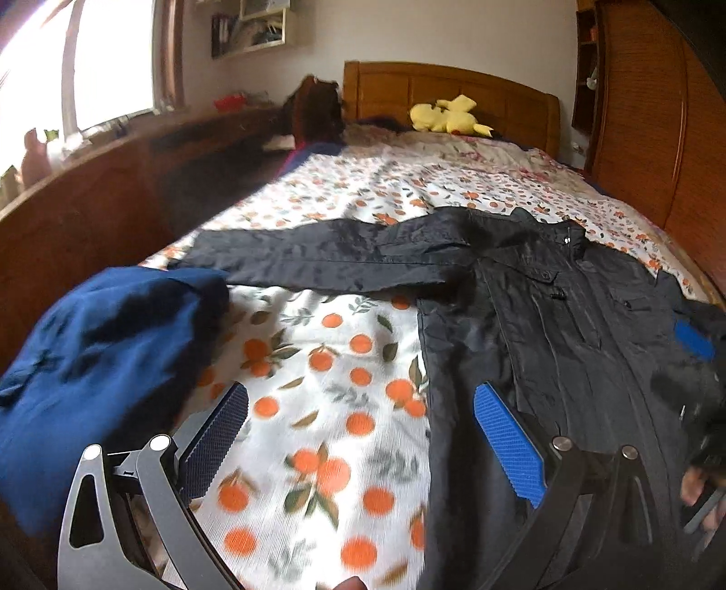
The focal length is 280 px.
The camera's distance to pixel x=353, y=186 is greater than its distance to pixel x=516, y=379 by 0.40 metres.
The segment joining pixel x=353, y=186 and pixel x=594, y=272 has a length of 0.55 metres.
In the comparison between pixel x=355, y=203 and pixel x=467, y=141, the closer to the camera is pixel x=355, y=203.
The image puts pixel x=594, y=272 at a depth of 0.37 metres.
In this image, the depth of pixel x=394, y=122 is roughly 1.39 metres.
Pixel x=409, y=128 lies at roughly 1.39 metres from the camera.
